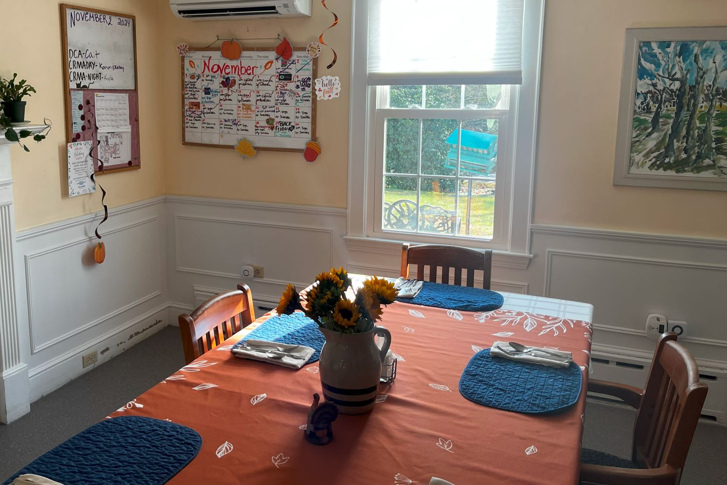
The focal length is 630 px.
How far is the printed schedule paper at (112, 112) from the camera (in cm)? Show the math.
Endpoints: (112, 92), (112, 132)
Real span ≈ 23.0 cm
Span in pixels = 132 - 92 = 40 px
Distance from the camera = focal length × real span / span in pixels = 630 × 23.0 / 40 = 362.2 cm
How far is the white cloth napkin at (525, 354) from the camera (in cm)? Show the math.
Endpoints: (490, 347), (572, 360)
Real span ≈ 25.4 cm
Span in pixels = √((572 - 490)² + (360 - 347)²) = 83 px
Distance from the camera = focal length × real span / span in pixels = 630 × 25.4 / 83 = 192.8 cm
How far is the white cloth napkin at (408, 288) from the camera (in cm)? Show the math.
Endpoints: (394, 285), (423, 285)
Real span ≈ 11.9 cm
Span in pixels = 423 - 394 = 29 px
Distance from the camera = focal length × real span / span in pixels = 630 × 11.9 / 29 = 258.5 cm
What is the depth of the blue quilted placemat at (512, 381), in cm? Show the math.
Endpoints: (462, 373), (580, 393)
Real span ≈ 34.0 cm
Span in pixels = √((580 - 462)² + (393 - 373)²) = 120 px
Distance from the camera = focal length × real span / span in pixels = 630 × 34.0 / 120 = 178.5 cm
